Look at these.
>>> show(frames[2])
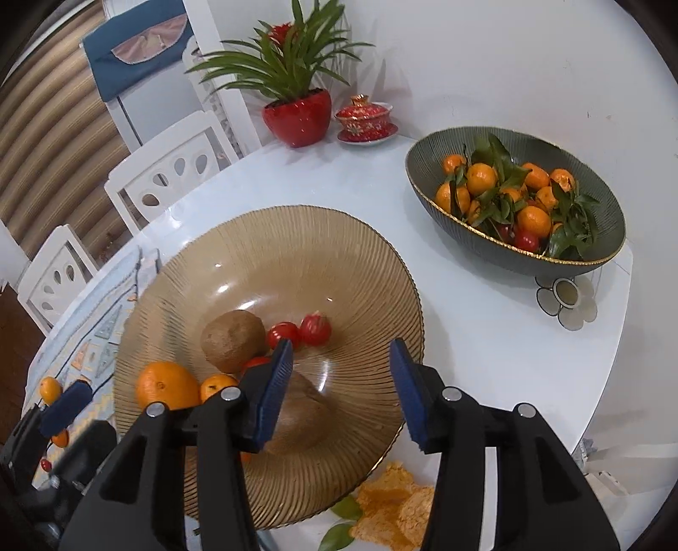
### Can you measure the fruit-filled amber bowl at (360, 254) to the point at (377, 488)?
about 17.4 centimeters

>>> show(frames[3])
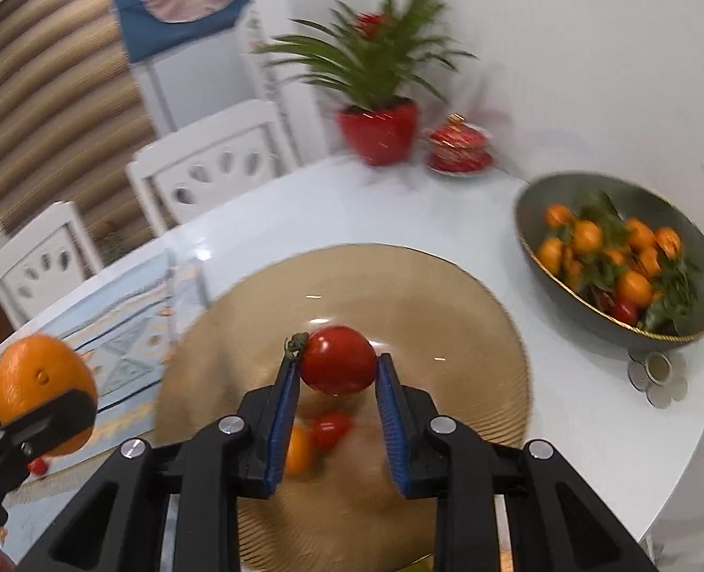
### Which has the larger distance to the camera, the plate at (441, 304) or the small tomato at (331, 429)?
the plate

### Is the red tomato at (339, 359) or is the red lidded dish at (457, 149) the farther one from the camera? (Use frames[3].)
the red lidded dish

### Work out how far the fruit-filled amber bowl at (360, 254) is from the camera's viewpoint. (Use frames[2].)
about 21.2 centimeters

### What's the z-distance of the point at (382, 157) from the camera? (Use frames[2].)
about 42.4 centimeters

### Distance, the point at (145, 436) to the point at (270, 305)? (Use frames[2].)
about 21.0 centimeters

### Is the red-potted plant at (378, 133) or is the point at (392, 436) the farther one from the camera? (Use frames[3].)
the red-potted plant at (378, 133)

